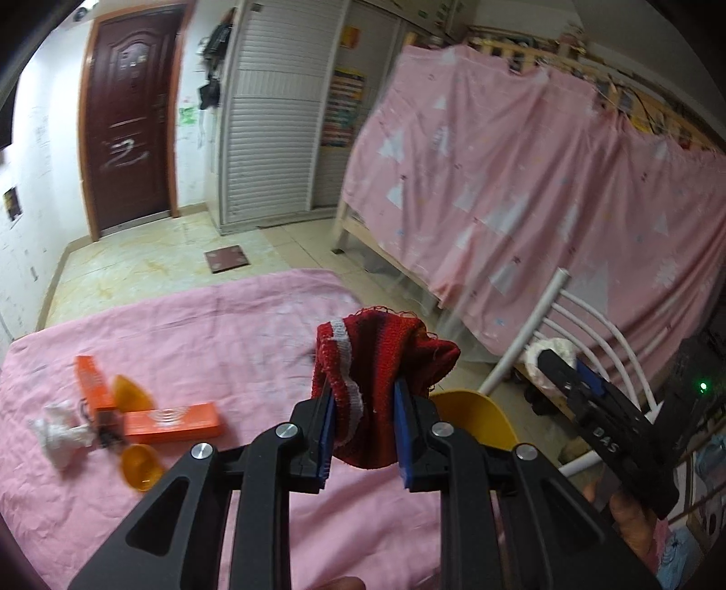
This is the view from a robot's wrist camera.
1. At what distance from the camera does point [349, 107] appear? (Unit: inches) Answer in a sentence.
From the viewpoint of this photo, point [349, 107] is 71.2 inches away.
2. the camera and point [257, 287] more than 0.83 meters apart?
no
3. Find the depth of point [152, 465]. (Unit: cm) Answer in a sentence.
In camera coordinates, point [152, 465] has a depth of 15.5 centimeters.
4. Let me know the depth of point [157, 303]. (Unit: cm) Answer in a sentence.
Measured from the camera, point [157, 303] is 28.3 centimeters away.
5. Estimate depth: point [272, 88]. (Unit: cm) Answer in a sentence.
Point [272, 88] lies at roughly 133.2 centimeters from the camera.
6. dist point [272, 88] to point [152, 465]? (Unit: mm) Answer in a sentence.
distance from point [272, 88] to point [152, 465] is roughly 2025 millimeters
